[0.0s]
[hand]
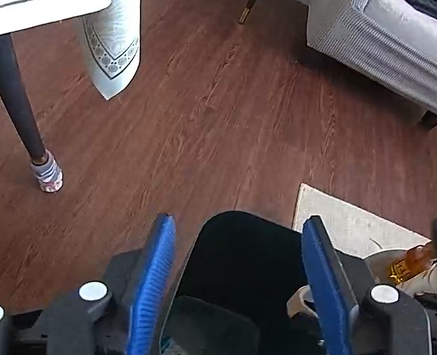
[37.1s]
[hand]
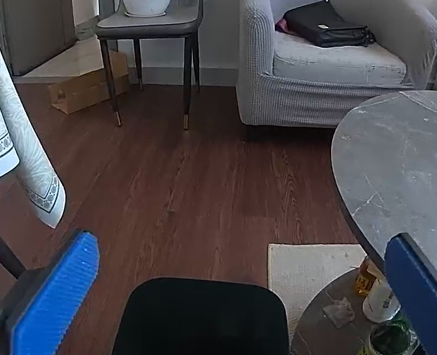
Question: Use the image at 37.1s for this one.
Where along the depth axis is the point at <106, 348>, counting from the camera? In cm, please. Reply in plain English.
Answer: Approximately 69.5 centimetres.

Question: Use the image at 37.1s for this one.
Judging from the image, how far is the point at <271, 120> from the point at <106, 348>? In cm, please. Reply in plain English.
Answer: They're about 90.6 centimetres apart.

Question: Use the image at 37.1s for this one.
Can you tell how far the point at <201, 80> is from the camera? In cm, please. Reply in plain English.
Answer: 182.1 centimetres from the camera.

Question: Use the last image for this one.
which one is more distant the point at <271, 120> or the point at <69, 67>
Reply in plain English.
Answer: Farther: the point at <69, 67>

